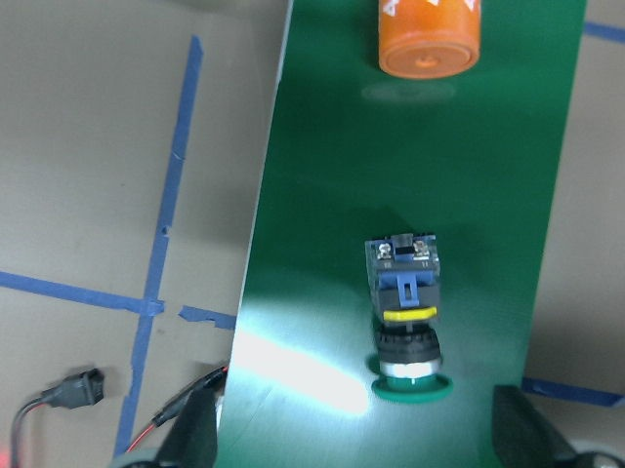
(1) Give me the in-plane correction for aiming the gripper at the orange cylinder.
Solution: Right: 4 cm and up: 14 cm
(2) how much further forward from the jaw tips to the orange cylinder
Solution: 6 cm
